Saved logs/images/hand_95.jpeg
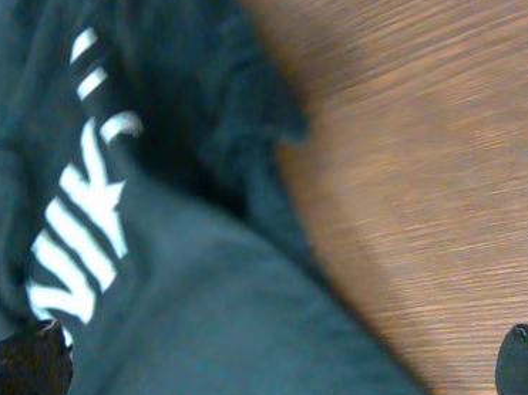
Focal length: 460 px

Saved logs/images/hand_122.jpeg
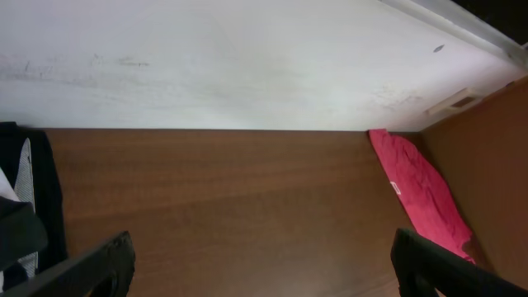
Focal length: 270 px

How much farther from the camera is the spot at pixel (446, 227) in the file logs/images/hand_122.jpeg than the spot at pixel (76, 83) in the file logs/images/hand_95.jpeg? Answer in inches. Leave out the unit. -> 22.2
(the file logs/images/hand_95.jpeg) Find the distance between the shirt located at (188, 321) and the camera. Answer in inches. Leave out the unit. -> 11.3
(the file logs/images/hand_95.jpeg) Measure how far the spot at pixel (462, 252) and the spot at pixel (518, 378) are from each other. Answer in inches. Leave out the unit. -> 5.0
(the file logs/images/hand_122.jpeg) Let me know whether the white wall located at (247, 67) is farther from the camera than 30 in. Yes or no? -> no
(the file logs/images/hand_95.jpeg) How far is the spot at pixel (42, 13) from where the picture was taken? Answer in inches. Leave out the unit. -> 12.3
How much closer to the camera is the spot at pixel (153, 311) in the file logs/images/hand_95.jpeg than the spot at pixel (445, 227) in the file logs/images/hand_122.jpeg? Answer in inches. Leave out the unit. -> 21.3
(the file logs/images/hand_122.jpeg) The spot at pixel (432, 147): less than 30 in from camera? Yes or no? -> no
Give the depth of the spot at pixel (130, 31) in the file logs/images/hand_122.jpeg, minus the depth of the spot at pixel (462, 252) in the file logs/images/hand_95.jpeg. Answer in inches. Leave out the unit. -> 4.0
